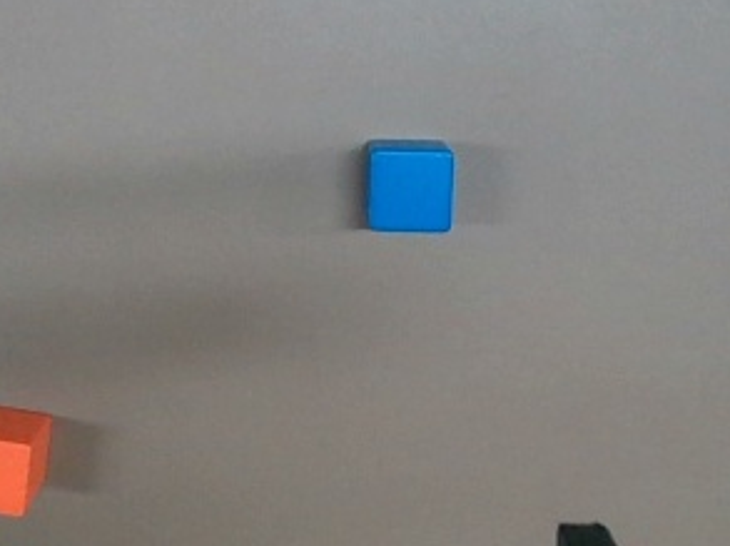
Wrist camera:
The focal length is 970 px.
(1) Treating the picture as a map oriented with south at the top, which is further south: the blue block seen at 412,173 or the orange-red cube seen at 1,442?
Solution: the blue block
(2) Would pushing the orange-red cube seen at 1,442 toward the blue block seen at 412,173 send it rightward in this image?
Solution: yes
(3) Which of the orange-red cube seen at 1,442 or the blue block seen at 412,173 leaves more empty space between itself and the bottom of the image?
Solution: the blue block
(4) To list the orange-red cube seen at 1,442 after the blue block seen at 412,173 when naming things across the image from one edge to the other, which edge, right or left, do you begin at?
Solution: right
